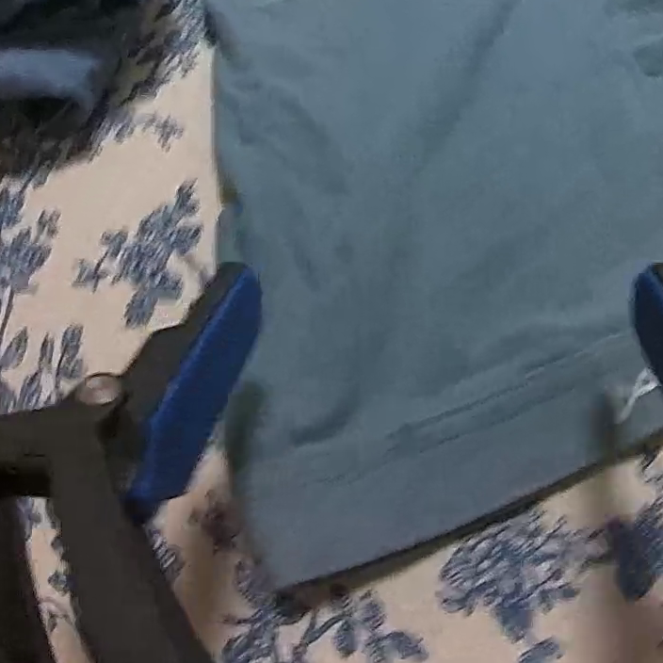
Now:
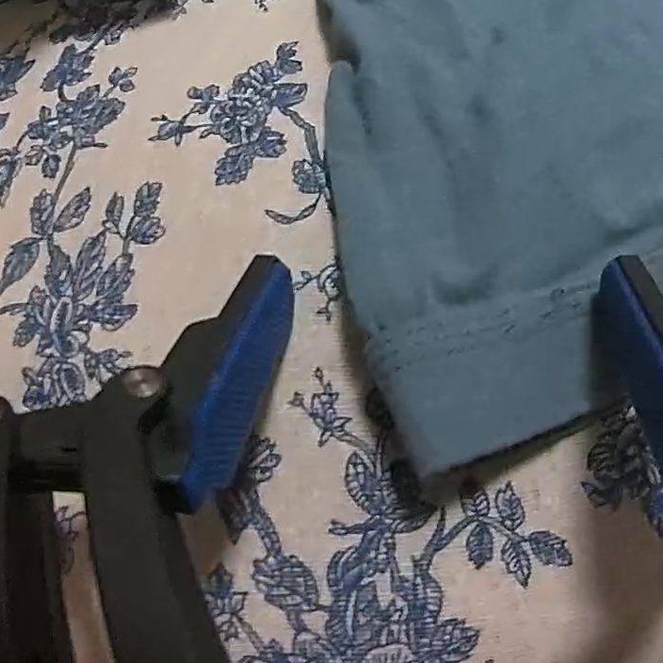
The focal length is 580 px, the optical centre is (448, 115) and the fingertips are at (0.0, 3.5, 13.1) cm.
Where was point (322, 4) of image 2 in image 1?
[216, 141]
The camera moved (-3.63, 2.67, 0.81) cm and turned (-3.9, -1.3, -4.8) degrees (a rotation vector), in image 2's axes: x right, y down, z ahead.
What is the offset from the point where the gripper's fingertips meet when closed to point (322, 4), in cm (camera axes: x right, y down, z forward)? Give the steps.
Same point in image 1: (216, 141)
Lens distortion: too large to triangulate
Depth by eye ≈ 19.6 cm
Right of the camera ≈ -4.4 cm
Down from the camera ≈ -3.9 cm
Offset = (right, down, depth) - fingertips = (-4.4, -3.9, 19.6) - (0.0, 3.5, 13.1) = (-4.4, -7.4, 6.5) cm
Is that point where the fingertips would close? no
